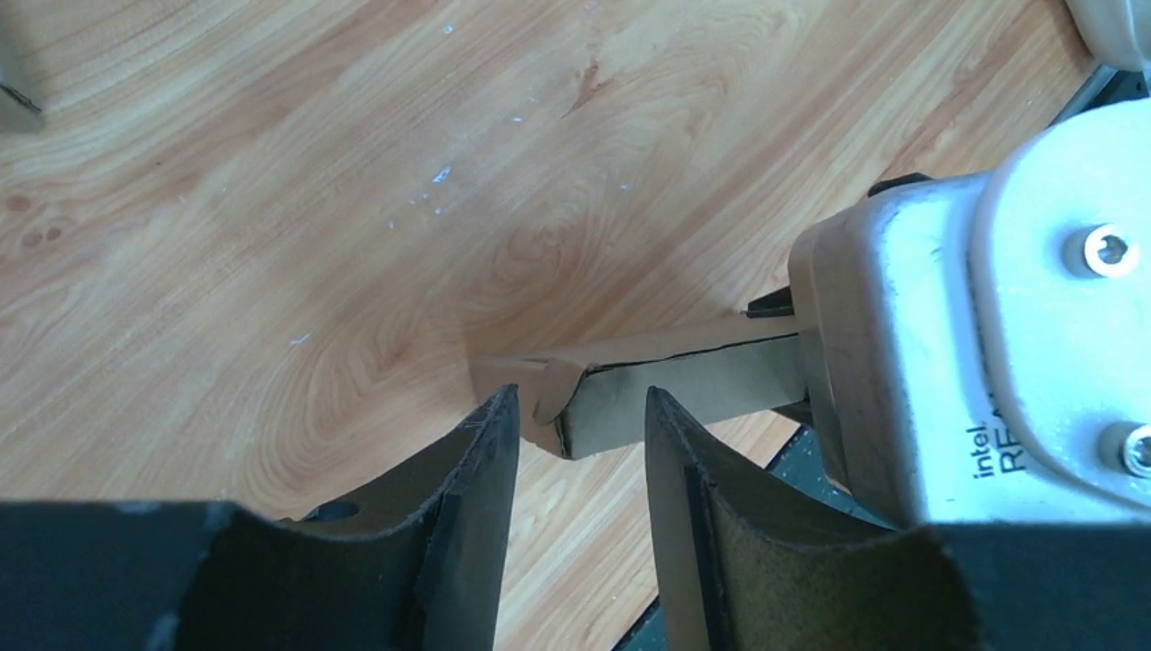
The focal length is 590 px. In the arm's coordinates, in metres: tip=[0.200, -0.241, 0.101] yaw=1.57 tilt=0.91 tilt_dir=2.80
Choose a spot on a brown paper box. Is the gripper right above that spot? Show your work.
Brown paper box: at (725, 360)
Where the gripper would land: (552, 388)
Gap right in the picture ≈ 0.050 m
Gap up in the picture ≈ 0.008 m
Picture right, in the arm's axes = (cos(yaw), sin(yaw)) = (cos(1.57), sin(1.57)) = (0.001, 1.000)
Picture up, in the arm's axes = (-sin(yaw), cos(yaw)) = (-1.000, 0.001)
Move = gap right × picture right + gap up × picture up = 0.050 × (0.001, 1.000) + 0.008 × (-1.000, 0.001) = (-0.008, 0.050) m
Target = tip + move = (0.200, -0.241) + (-0.008, 0.050) = (0.192, -0.191) m
Length of the move = √((-0.008)² + 0.050²) = 0.051 m
Lined up (within 0.02 m)? 0.051 ≥ 0.02, so no
